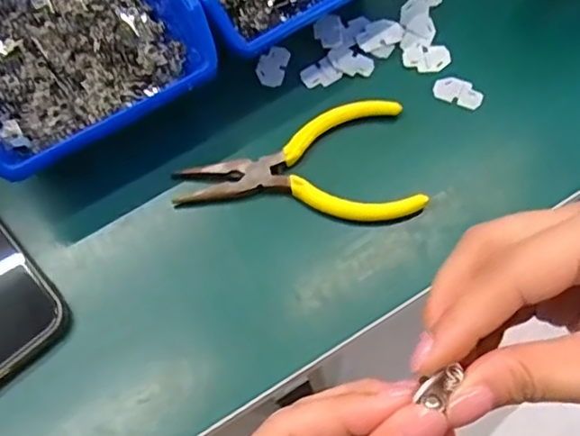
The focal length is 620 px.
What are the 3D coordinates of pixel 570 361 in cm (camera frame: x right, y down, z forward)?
(8.6, 4.4, 18.9)

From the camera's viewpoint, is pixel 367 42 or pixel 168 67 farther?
pixel 367 42

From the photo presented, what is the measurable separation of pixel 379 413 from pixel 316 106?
0.189 m

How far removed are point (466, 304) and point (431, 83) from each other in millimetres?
181

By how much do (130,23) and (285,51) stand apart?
8.6 cm

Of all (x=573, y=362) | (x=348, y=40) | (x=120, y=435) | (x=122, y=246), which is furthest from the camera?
(x=348, y=40)

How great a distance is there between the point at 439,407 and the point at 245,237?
0.142 m

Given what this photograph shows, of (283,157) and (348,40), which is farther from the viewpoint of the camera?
(348,40)

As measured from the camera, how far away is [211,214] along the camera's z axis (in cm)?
31.0

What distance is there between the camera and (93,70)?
0.319 metres

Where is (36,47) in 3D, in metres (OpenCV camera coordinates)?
(-0.131, -0.088, 0.319)

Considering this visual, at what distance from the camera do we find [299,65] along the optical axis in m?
0.347

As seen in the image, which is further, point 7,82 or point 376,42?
point 376,42

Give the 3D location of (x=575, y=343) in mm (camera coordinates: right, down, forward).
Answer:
(88, 39, 189)

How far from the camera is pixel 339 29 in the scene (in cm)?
35.4

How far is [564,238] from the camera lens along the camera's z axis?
19.2cm

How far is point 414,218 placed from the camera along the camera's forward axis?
1.013 feet

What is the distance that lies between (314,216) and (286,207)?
0.015 m

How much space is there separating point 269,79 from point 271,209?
81mm

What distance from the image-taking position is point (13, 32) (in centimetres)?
32.1

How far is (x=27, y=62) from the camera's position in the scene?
0.317 meters

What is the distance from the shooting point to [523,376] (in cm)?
19.2

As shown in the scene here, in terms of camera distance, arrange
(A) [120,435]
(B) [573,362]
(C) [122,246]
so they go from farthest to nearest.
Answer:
1. (C) [122,246]
2. (A) [120,435]
3. (B) [573,362]
